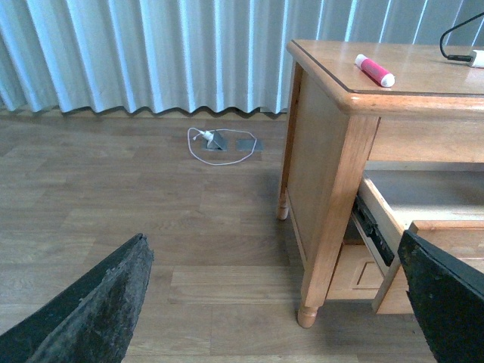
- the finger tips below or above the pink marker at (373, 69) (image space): Below
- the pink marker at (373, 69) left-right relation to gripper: Right
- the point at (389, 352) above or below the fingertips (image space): Below
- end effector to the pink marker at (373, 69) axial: 327 mm
